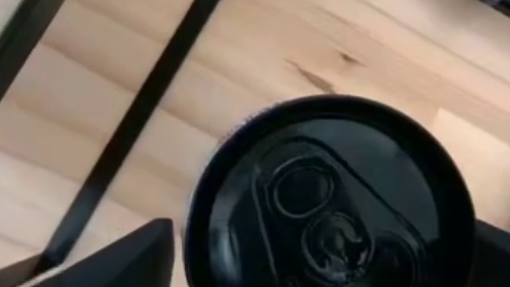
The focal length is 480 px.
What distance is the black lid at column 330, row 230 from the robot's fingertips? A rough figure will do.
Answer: 0.01 m
